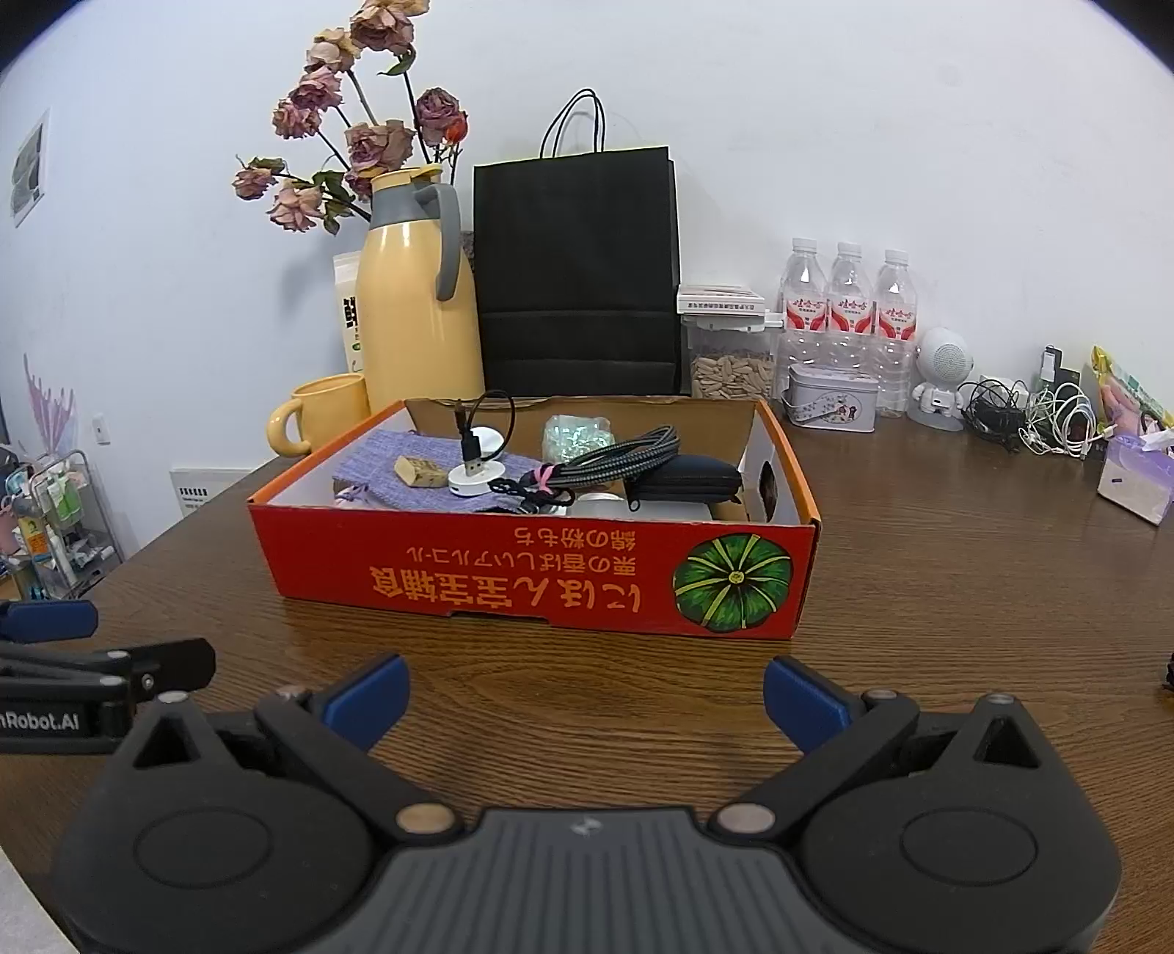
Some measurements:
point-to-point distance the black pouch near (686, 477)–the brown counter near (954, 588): 20.0 cm.
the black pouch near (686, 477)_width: 2.8 cm.
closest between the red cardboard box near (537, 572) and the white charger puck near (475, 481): The red cardboard box.
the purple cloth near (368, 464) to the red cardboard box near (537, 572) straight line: 15.2 cm.
